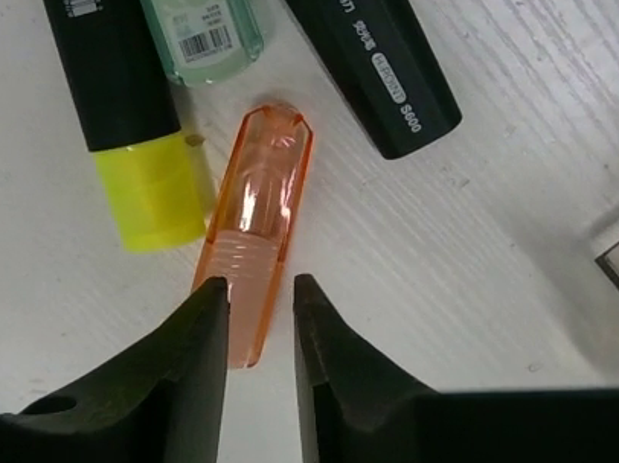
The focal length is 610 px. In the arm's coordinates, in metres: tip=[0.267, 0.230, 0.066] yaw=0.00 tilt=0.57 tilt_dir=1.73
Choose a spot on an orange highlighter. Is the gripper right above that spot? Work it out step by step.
Orange highlighter: at (267, 191)
Where the gripper would land: (275, 244)
Offset right in the image ≈ -0.001 m
Offset up in the image ≈ 0.017 m
Image right, in the arm's axes = (cos(yaw), sin(yaw)) = (cos(0.00), sin(0.00)) = (1.000, 0.000)
Image up, in the arm's axes = (-sin(yaw), cos(yaw)) = (0.000, 1.000)
Move = offset right * image right + offset up * image up = -0.001 * (1.000, 0.000) + 0.017 * (0.000, 1.000) = (-0.001, 0.017) m
New position = tip + move = (0.267, 0.230) + (-0.001, 0.017) = (0.266, 0.247) m
Distance to move = sqrt((-0.001)^2 + 0.017^2) = 0.017 m
Lined up (within 0.02 m)? 0.017 < 0.02, so yes
